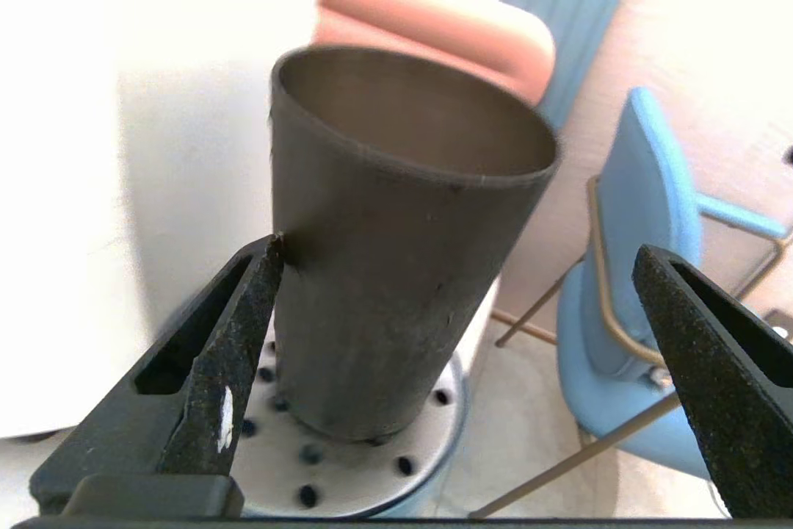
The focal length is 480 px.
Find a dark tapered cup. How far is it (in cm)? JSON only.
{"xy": [387, 279], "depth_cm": 13.0}
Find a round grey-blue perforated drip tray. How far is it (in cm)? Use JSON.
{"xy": [358, 477], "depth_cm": 18.1}
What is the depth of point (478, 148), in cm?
18.0
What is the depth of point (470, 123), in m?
0.177
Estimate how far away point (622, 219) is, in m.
0.753
